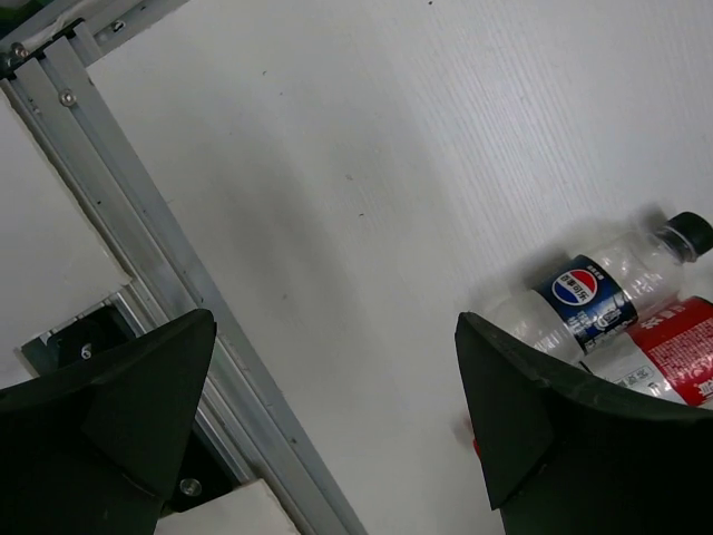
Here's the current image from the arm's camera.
With pixel <147, 476> set to zero depth, pixel <272, 58> sits at 194 mm.
Measured from the camera, pixel <259, 226> is 331 mm away.
Straight-line distance, pixel <576, 258> to pixel <147, 476>: 290 mm.
Of pixel <140, 373> and pixel <576, 258>, the camera is farther from pixel <576, 258>.
